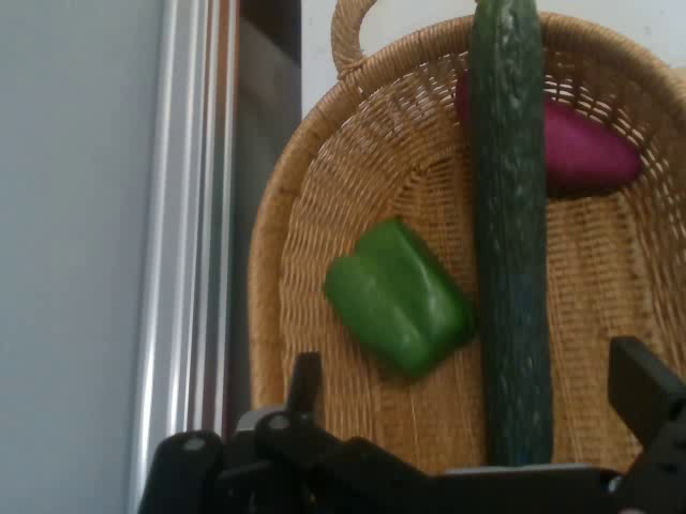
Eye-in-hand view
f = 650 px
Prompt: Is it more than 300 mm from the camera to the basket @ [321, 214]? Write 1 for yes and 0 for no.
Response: 1

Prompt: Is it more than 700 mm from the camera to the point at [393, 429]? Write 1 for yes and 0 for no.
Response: 0

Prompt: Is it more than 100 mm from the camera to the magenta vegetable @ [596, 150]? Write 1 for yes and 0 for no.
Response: 1

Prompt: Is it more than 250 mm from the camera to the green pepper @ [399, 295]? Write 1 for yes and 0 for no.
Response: 1

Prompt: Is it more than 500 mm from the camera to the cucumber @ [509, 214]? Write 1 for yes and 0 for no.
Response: 0

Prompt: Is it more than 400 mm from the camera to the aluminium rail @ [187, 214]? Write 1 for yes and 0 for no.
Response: 1

